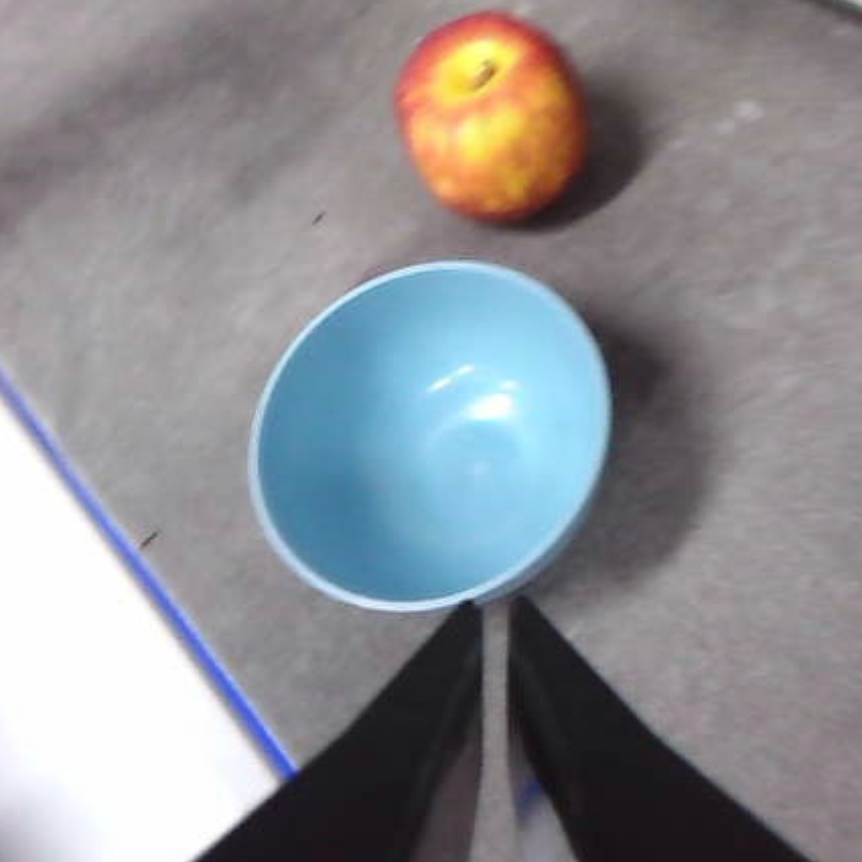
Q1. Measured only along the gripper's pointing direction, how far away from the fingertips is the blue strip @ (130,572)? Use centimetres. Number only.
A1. 21.2

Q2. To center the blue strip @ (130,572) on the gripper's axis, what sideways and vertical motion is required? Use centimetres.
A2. 14.3 to the left, 12.1 down

